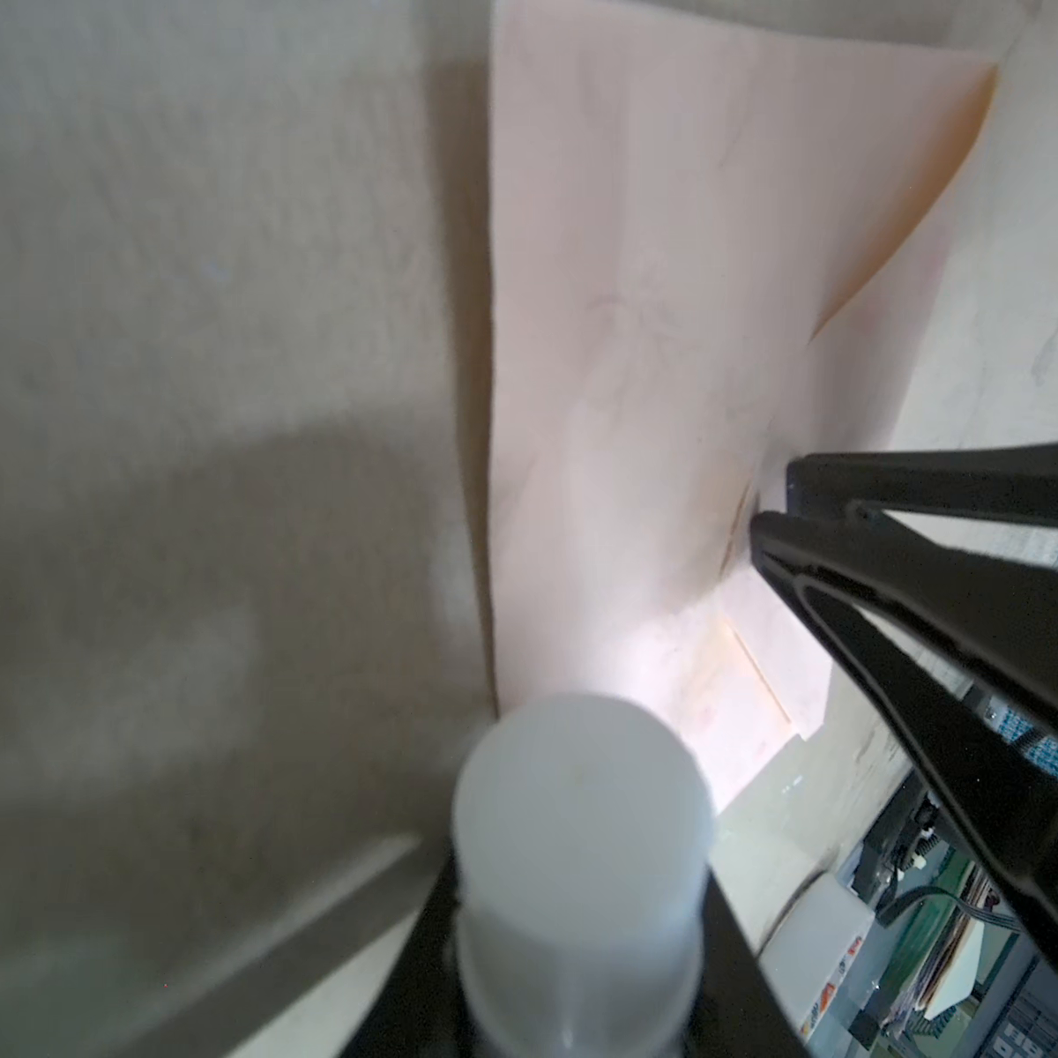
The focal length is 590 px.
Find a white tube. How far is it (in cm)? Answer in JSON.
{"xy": [579, 799], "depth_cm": 5.3}
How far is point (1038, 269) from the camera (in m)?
0.193
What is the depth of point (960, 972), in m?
0.788
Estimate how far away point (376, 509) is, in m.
0.063
